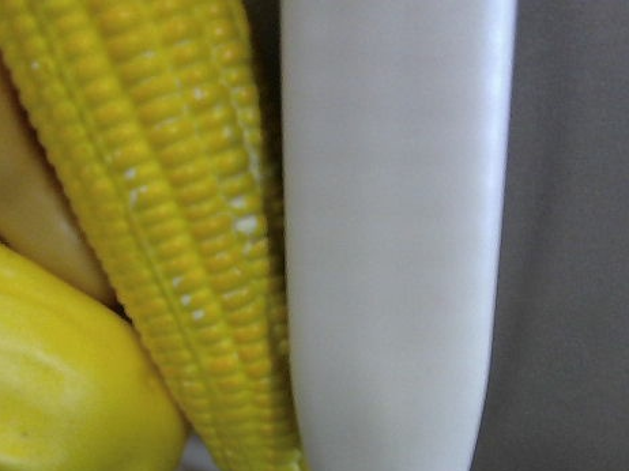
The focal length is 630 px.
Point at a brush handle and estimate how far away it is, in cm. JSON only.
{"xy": [396, 85], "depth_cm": 9.8}
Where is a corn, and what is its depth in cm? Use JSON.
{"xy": [139, 94], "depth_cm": 11.6}
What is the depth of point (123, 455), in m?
0.146
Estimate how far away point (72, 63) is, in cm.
11.6
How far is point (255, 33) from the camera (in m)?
0.121
